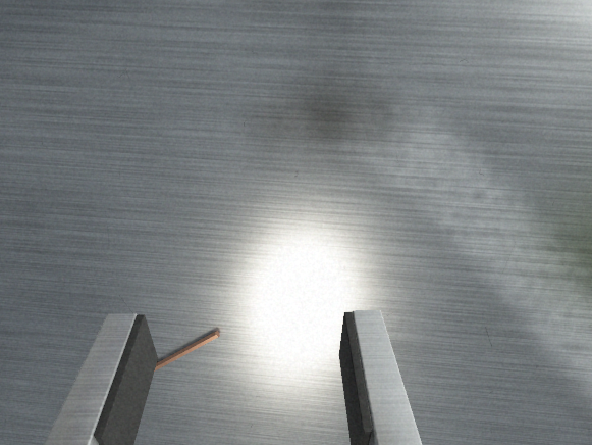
Between point [393, 259] and point [291, 48], which is at greater depth? Format: JSON

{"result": "point [393, 259]"}

Looking at this photo, what's the depth of point [258, 244] (m)? Format: JSON

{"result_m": 0.221}

Point [287, 336] — depth (m)? Format: JSON

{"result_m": 0.249}

What's the depth to point [385, 124] (m)? Format: JSON

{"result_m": 0.186}

